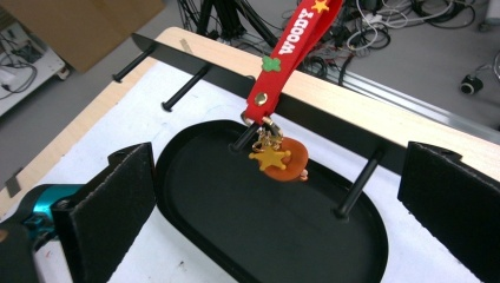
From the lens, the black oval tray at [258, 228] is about 30.5 cm away.
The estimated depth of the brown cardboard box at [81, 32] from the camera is 152.6 cm.
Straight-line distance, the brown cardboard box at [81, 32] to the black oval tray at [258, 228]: 176.0 cm.
